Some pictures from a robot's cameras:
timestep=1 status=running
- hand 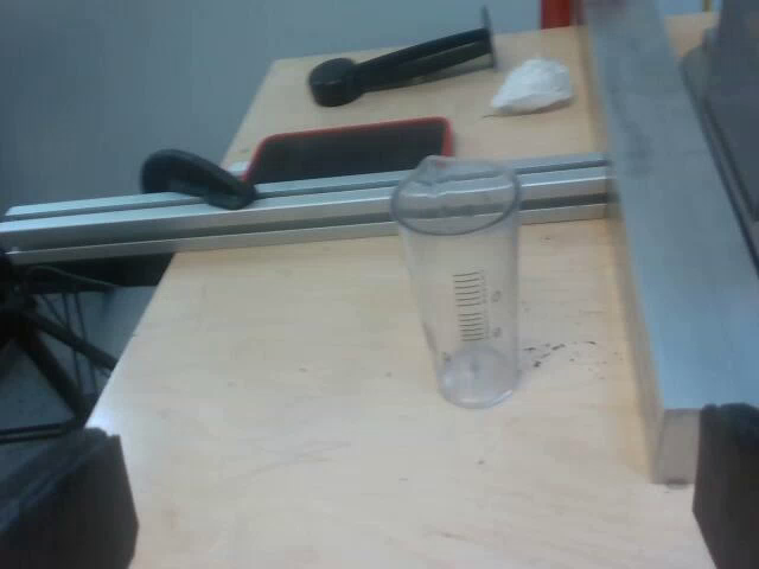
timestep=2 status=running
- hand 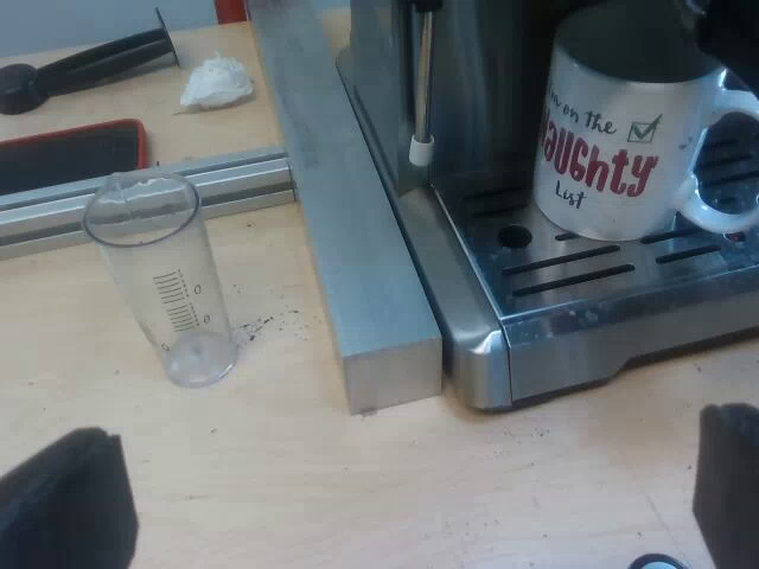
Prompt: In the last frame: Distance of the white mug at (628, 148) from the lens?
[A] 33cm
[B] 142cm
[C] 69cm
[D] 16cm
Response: A

